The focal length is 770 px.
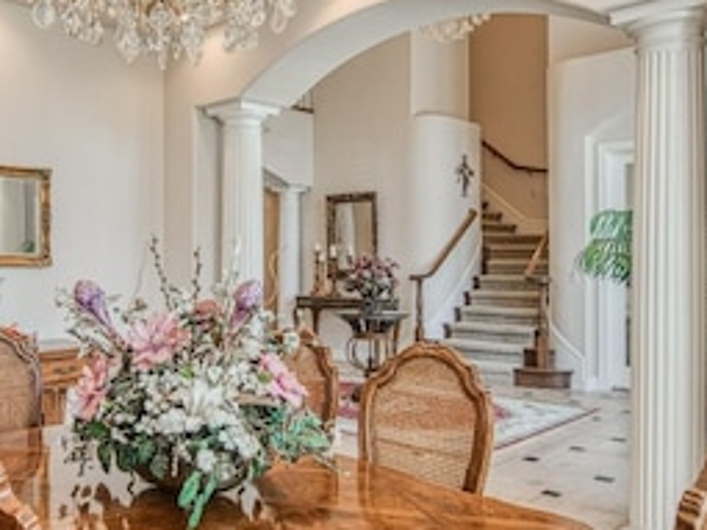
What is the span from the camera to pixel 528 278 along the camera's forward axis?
9.18 metres

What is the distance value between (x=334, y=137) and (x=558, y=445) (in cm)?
543

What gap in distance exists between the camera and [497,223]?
10769 mm

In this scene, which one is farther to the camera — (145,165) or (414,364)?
(145,165)

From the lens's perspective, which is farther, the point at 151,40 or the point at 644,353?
the point at 644,353

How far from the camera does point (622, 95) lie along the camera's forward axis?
309 inches

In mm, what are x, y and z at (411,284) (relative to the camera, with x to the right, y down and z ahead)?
(626, 228, 9217)

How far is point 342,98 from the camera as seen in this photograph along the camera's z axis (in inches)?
387

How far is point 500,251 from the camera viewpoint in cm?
1028

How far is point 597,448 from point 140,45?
4342 mm

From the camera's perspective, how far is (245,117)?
4963mm

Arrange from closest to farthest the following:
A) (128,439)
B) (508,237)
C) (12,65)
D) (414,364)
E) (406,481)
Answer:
(128,439)
(406,481)
(414,364)
(12,65)
(508,237)

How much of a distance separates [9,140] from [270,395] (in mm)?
3381

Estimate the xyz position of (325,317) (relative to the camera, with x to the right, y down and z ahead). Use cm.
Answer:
(-41, 66, 970)

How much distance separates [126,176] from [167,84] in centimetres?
72

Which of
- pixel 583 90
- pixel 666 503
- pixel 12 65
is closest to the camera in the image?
pixel 666 503

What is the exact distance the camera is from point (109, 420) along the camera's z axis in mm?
1717

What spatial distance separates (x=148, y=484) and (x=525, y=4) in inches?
113

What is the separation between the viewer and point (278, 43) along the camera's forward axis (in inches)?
177

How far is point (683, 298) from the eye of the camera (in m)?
3.26

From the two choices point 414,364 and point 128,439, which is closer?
point 128,439

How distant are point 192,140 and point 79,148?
75 cm

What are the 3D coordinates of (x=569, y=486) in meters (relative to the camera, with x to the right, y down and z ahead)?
(1.22, 1.29, 4.65)
